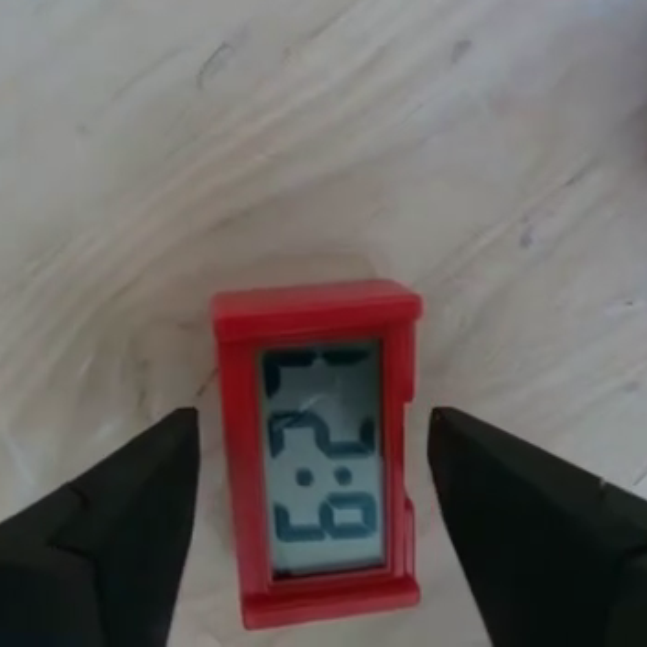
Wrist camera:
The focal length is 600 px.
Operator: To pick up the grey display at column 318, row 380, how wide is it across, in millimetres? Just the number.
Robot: 20
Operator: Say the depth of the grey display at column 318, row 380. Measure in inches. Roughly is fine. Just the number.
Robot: 4
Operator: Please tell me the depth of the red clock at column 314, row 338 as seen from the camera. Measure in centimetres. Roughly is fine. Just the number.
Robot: 9
